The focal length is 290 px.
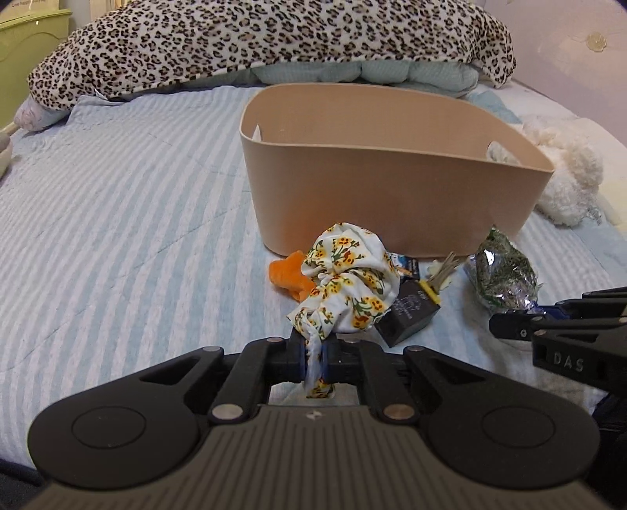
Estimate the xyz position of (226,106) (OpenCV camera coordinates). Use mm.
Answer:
(-187, -318, 547)

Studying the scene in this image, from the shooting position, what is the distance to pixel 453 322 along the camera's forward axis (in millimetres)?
221

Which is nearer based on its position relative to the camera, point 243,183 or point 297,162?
point 297,162

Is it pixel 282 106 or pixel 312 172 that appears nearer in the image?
pixel 312 172

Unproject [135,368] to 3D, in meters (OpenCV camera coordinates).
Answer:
(-0.131, 0.082, 0.173)

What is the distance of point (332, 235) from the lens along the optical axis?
0.479ft

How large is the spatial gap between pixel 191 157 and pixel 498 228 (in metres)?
0.396

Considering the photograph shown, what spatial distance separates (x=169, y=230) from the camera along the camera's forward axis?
273mm

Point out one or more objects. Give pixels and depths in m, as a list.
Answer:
- striped bedsheet (117, 216): 0.285 m
- white floral cloth (347, 283): 0.123 m

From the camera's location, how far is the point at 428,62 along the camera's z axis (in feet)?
2.071

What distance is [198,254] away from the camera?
254 mm

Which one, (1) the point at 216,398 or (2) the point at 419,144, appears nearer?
(1) the point at 216,398

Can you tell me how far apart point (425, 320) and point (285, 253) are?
0.422 feet

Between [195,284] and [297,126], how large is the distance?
232 millimetres

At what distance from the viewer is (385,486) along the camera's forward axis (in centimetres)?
3.8

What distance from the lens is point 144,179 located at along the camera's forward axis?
33.5 centimetres

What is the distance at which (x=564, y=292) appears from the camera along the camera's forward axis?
244 millimetres

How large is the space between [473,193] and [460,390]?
182 mm
